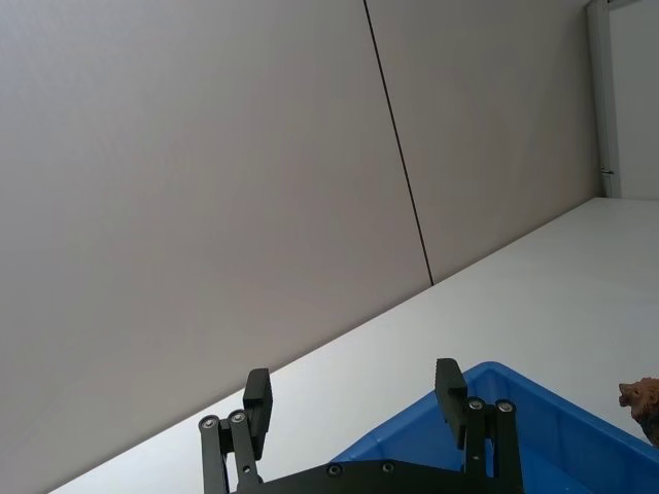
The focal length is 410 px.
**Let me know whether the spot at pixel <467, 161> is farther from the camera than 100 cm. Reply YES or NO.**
NO.

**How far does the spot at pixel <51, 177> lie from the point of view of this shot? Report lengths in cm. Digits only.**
40.2

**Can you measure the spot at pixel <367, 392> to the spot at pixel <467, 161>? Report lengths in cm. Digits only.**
39.7

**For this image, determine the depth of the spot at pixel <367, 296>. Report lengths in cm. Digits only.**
59.9

